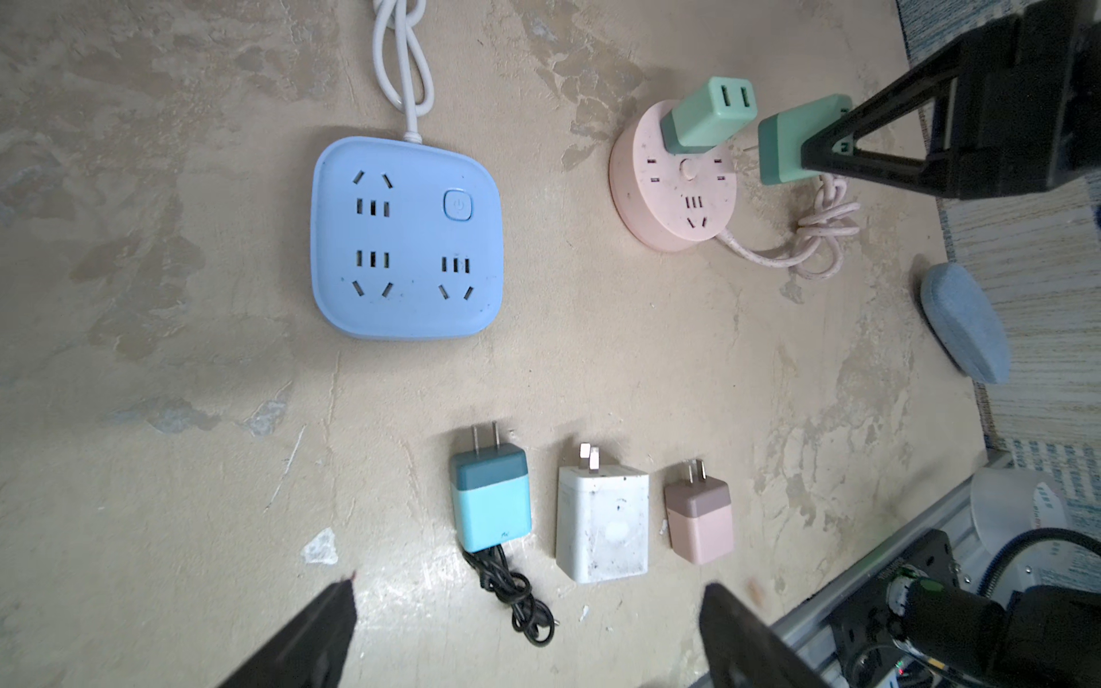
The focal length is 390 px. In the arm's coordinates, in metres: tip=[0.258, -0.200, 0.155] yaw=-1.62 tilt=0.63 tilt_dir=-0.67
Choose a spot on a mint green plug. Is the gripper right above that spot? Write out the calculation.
Mint green plug: pixel (793, 125)
Spot straight below the gripper: (439, 434)
Error right in the picture ~ 0.216 m
Error up in the picture ~ 0.183 m
Picture right, in the arm's axes = (cos(yaw), sin(yaw)) = (cos(-1.62), sin(-1.62)) = (-0.049, -0.999)
Picture up, in the arm's axes = (-sin(yaw), cos(yaw)) = (0.999, -0.049)
Move = error right * picture right + error up * picture up = 0.216 * (-0.049, -0.999) + 0.183 * (0.999, -0.049) = (0.172, -0.225) m
Goal = tip + move = (0.258, -0.200) + (0.172, -0.225) = (0.430, -0.425) m
Distance to move = sqrt(0.172**2 + (-0.225)**2) = 0.283 m
Lined up (within 0.02 m)? 0.283 >= 0.02, so no
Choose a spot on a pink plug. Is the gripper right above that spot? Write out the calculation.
Pink plug: pixel (697, 497)
Spot straight below the gripper: (439, 434)
Error right in the picture ~ 0.177 m
Error up in the picture ~ -0.053 m
Picture right, in the arm's axes = (cos(yaw), sin(yaw)) = (cos(-1.62), sin(-1.62)) = (-0.049, -0.999)
Picture up, in the arm's axes = (-sin(yaw), cos(yaw)) = (0.999, -0.049)
Move = error right * picture right + error up * picture up = 0.177 * (-0.049, -0.999) + (-0.053) * (0.999, -0.049) = (-0.062, -0.174) m
Goal = tip + move = (0.258, -0.200) + (-0.062, -0.174) = (0.196, -0.374) m
Distance to move = sqrt((-0.062)**2 + (-0.174)**2) = 0.185 m
Lined up (within 0.02 m)? 0.185 >= 0.02, so no
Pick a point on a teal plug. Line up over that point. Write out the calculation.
Teal plug: pixel (717, 110)
Spot straight below the gripper: (439, 434)
Error right in the picture ~ 0.171 m
Error up in the picture ~ 0.192 m
Picture right, in the arm's axes = (cos(yaw), sin(yaw)) = (cos(-1.62), sin(-1.62)) = (-0.049, -0.999)
Picture up, in the arm's axes = (-sin(yaw), cos(yaw)) = (0.999, -0.049)
Move = error right * picture right + error up * picture up = 0.171 * (-0.049, -0.999) + 0.192 * (0.999, -0.049) = (0.183, -0.180) m
Goal = tip + move = (0.258, -0.200) + (0.183, -0.180) = (0.441, -0.380) m
Distance to move = sqrt(0.183**2 + (-0.180)**2) = 0.257 m
Lined up before moving (within 0.02 m)? 0.257 >= 0.02, so no
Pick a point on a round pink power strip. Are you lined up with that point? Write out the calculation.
Round pink power strip: pixel (674, 194)
Spot straight below the gripper: (439, 434)
Error right in the picture ~ 0.166 m
Error up in the picture ~ 0.151 m
Picture right, in the arm's axes = (cos(yaw), sin(yaw)) = (cos(-1.62), sin(-1.62)) = (-0.049, -0.999)
Picture up, in the arm's axes = (-sin(yaw), cos(yaw)) = (0.999, -0.049)
Move = error right * picture right + error up * picture up = 0.166 * (-0.049, -0.999) + 0.151 * (0.999, -0.049) = (0.143, -0.173) m
Goal = tip + move = (0.258, -0.200) + (0.143, -0.173) = (0.401, -0.373) m
Distance to move = sqrt(0.143**2 + (-0.173)**2) = 0.224 m
Lined up (within 0.02 m)? 0.224 >= 0.02, so no
